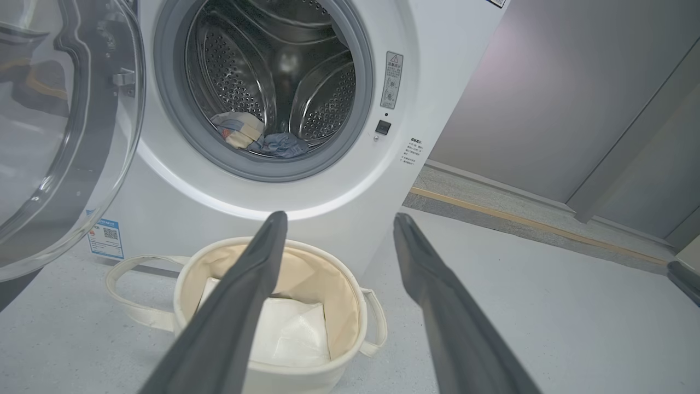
What's the depth to the clothes at (240,131)? (Unit: feet) Leave out the unit.
1.7
Please tell me the depth of the point at (314,368) as seen from the camera. (Unit: feet) Leave out the unit.
1.2
Estimate how far from the lens the point at (618,270) is. (Unit: feet) Leave out the unit.
4.7
The point at (239,192) is less than 4 feet from camera, true?
Yes
Give me the range from the camera to the point at (462,128). (Unit: feet) Leave out the unit.
4.7
What's the distance from my viewpoint to the point at (564,52)? (Unit: feet) Leave out the unit.
4.0
How far back from the lens is the point at (646,63)? (Unit: feet) Leave out the unit.
4.1
distance camera the point at (590,210)
(Unit: feet) Leave out the unit.
5.1
